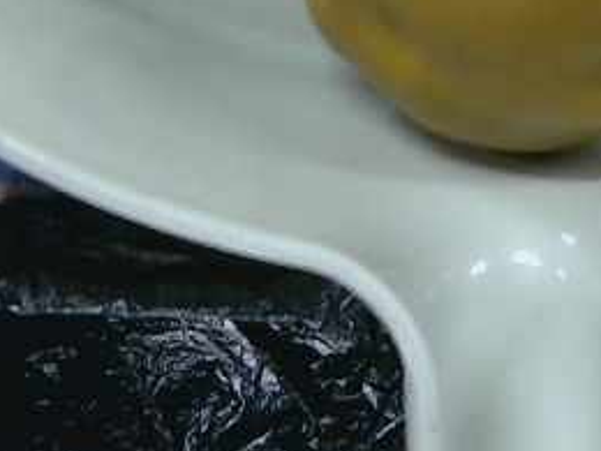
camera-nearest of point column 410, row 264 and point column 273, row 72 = point column 410, row 264
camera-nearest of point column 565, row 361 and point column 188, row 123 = point column 565, row 361
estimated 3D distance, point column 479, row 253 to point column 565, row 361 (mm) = 19
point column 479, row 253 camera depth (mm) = 142
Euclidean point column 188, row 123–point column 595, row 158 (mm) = 60
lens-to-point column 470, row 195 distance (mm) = 150
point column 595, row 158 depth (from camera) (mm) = 156
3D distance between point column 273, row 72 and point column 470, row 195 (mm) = 44
